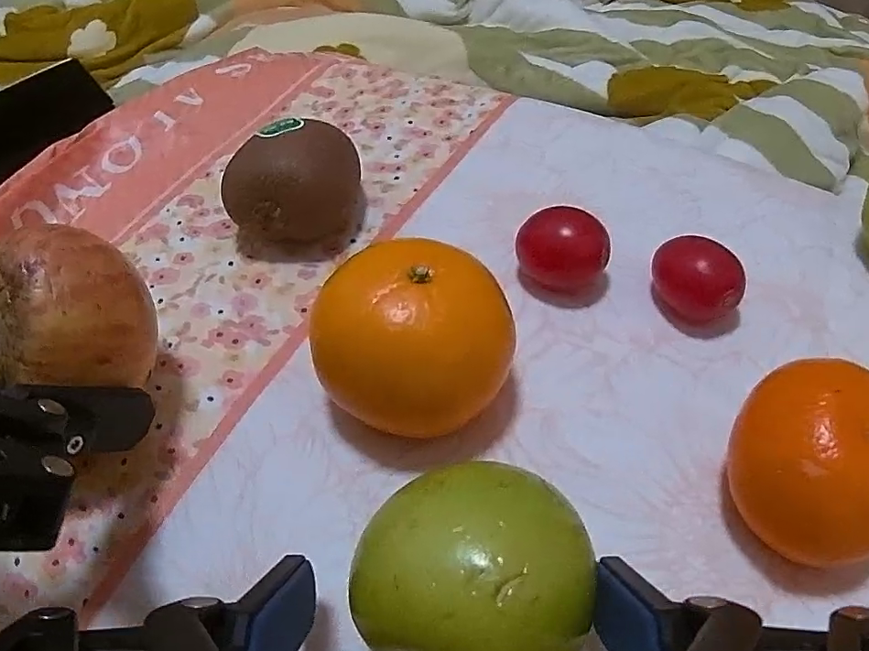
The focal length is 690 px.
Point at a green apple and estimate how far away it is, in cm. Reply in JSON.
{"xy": [472, 590], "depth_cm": 12.3}
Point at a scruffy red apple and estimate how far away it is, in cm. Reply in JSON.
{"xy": [49, 305], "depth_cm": 15.6}
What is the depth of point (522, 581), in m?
0.124
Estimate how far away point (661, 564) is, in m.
0.179
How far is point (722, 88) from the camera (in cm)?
65.0
